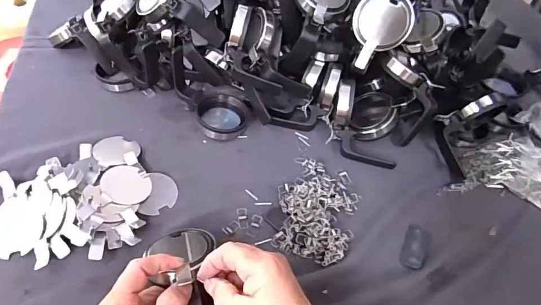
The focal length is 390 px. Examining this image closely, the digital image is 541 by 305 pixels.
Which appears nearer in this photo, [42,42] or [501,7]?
[42,42]

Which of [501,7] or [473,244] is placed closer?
[473,244]

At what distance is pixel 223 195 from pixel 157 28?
266 mm

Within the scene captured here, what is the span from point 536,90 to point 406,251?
40.6cm

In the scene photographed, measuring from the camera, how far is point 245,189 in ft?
1.549

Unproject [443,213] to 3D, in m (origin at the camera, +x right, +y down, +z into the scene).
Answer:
(0.207, 0.074, 0.474)

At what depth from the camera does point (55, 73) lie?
1.842 feet

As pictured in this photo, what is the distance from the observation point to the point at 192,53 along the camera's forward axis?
1.756 ft

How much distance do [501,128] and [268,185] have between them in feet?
1.178

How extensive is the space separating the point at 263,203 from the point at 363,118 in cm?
19.5

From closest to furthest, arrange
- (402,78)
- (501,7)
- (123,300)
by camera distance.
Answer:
(123,300) → (402,78) → (501,7)

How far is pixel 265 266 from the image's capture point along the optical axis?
305 millimetres

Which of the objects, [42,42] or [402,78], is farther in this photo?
[42,42]

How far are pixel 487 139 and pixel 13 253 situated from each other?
0.610 meters

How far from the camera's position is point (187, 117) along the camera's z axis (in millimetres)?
526

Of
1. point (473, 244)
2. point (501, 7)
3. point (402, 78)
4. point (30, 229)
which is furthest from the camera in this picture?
point (501, 7)

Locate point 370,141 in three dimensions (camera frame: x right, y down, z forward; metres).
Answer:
(0.135, -0.015, 0.537)

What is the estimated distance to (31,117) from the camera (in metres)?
0.505

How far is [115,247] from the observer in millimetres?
386

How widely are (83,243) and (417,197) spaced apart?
38.5cm

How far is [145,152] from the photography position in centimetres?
48.4

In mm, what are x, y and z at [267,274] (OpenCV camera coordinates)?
(-3, 96, 302)

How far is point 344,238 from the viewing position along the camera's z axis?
1.421 feet
